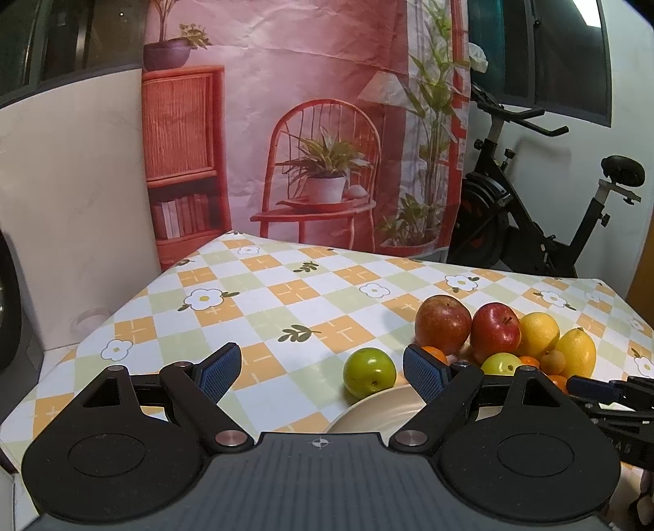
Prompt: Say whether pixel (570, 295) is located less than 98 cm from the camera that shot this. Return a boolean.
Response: True

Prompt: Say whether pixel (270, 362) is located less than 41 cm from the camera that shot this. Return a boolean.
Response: True

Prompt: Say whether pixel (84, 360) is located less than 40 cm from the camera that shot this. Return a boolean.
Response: True

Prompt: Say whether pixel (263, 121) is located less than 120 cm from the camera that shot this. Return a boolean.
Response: True

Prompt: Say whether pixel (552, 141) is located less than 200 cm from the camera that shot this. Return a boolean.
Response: True

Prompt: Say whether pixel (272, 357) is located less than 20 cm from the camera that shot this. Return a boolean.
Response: False

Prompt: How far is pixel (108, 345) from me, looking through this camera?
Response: 28.3 cm from the camera.

